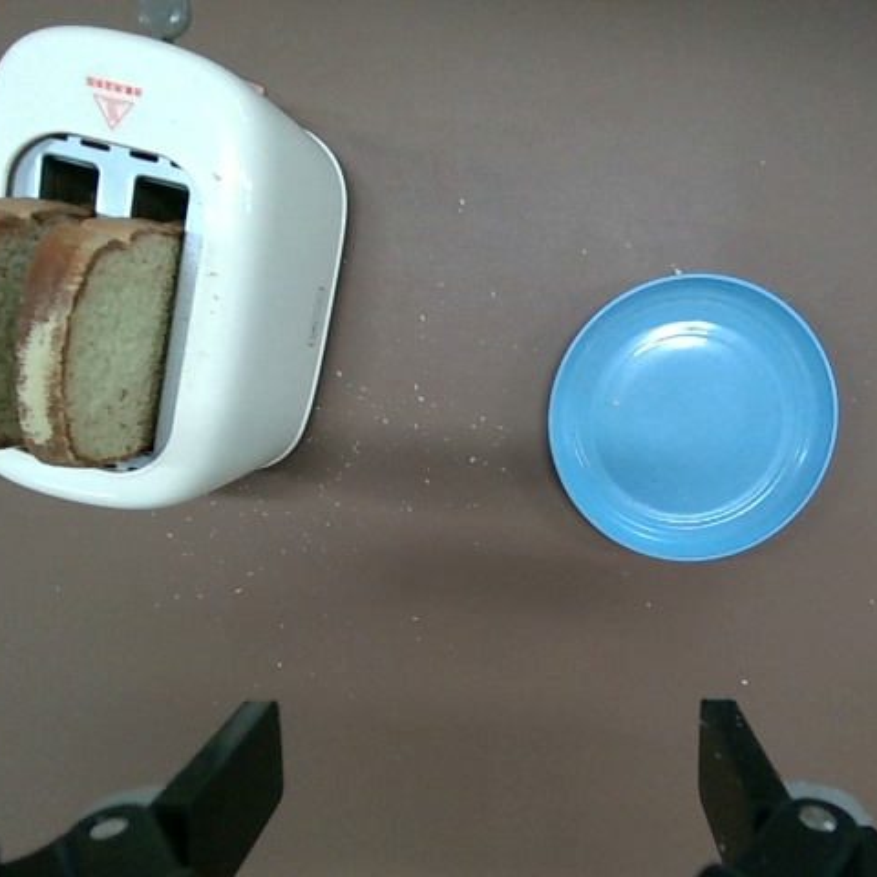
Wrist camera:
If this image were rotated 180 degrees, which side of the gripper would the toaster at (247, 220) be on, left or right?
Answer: right
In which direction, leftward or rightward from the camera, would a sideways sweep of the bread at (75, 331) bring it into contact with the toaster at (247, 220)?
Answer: rightward
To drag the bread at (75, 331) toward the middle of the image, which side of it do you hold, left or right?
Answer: right
